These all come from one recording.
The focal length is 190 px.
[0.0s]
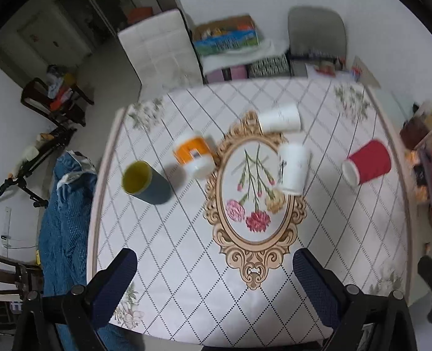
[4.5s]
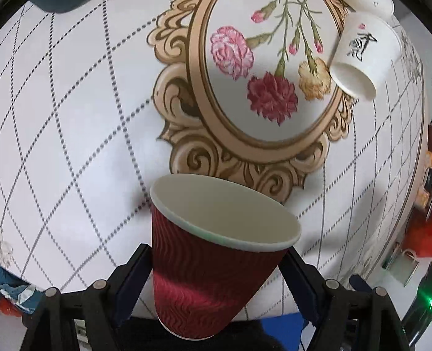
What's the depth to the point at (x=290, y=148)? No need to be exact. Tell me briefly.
Approximately 16 centimeters.
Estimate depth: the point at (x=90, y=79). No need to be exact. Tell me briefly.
11 centimeters or so.
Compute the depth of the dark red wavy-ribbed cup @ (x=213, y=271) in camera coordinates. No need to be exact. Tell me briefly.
About 7 centimeters.
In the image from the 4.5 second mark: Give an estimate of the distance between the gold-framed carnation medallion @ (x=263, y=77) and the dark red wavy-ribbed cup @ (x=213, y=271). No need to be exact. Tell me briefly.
Estimated: 14 centimeters.
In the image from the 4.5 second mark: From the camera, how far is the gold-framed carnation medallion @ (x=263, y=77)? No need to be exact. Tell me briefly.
Looks like 14 centimeters.
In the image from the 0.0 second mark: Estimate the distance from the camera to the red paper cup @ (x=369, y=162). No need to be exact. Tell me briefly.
Looks like 29 centimeters.
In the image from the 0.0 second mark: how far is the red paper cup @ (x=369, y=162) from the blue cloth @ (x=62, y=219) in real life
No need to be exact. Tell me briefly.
Roughly 120 centimeters in a straight line.
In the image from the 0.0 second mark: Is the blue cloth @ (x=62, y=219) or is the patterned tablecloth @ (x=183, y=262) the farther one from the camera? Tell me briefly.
That's the blue cloth.
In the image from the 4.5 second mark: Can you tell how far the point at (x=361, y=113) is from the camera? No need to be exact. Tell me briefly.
It's 17 centimeters away.
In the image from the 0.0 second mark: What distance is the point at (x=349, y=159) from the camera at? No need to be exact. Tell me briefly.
Its depth is about 32 centimeters.
